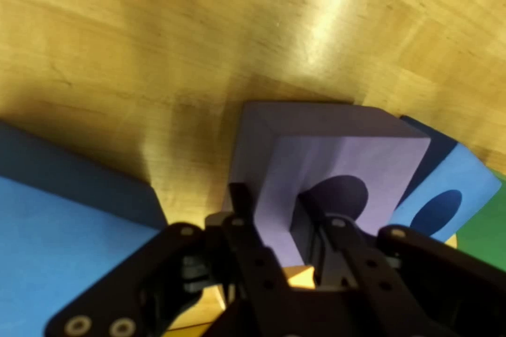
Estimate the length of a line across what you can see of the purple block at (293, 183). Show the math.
Actual size ≈ 8.3 cm
Edges: (230, 180), (404, 190)
Apparent size = √((404 − 230)² + (190 − 180)²) = 174 px
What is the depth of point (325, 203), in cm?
16.0
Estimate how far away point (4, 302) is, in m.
0.130
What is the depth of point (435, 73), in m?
0.200
